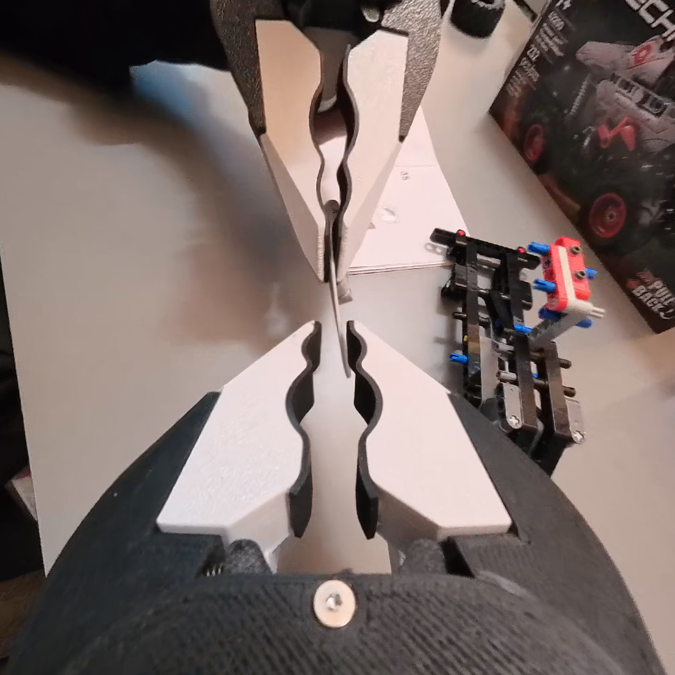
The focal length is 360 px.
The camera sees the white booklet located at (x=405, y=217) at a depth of 29 centimeters.
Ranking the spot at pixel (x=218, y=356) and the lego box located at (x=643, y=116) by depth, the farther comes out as the lego box located at (x=643, y=116).
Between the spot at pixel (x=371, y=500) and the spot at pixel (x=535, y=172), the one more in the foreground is the spot at pixel (x=371, y=500).
